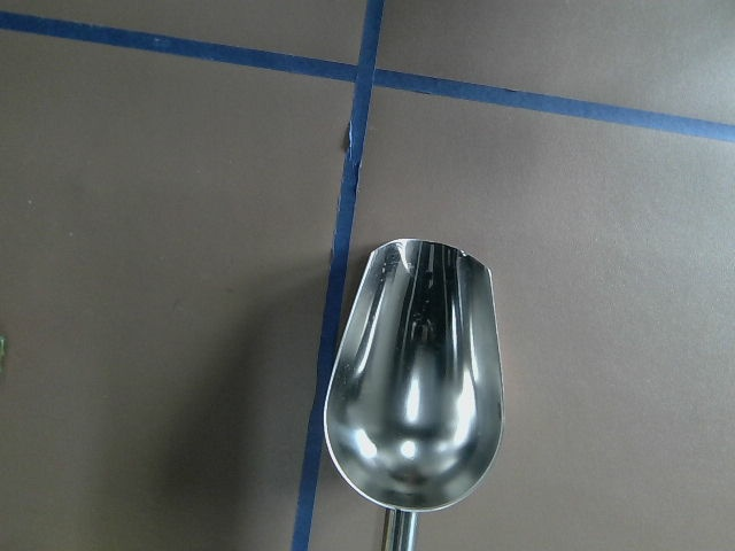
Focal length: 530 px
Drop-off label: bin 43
How far away from the viewer does the surface at [101, 481] sit? Reply in plain English. -> The camera is 316 millimeters from the surface at [101, 481].
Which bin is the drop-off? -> Bin 43
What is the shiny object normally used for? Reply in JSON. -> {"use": "scooping up and pouring loose dry goods or ice"}
Please determine how far apart the surface at [480, 284] and the metal scoop at [416, 392] are. Reply in plain English. -> My estimate is 72 millimeters.
What's the distance to the metal scoop at [416, 392] from the camera position? Reply in plain English. -> Depth: 298 millimeters.
Does the surface at [225, 45] lie beyond 600 millimeters of the camera? Write 1 for yes and 0 for no. -> 0
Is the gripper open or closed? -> Can't tell, no gripper visible
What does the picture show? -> A shiny metal scoop over a brown surface marked with crossing strips of blue tape.
